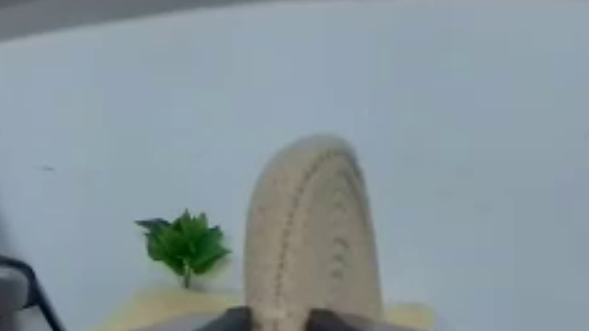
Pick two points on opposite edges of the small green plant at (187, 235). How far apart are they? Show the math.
Actual size ≈ 14.2 cm
Opposite edges: (159, 264), (207, 216)
Apparent size = √((207 − 159)² + (264 − 216)²) = 68 px
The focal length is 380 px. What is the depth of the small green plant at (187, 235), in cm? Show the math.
Distance = focal length × actual size / apparent size = 380 × 14.2 / 68 = 79.4 cm
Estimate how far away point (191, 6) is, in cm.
75.8
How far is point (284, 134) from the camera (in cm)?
72.4
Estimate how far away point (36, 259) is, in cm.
93.2
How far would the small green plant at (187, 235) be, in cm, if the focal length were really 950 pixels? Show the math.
Distance = focal length × actual size / apparent size = 950 × 14.2 / 68 = 198.4 cm
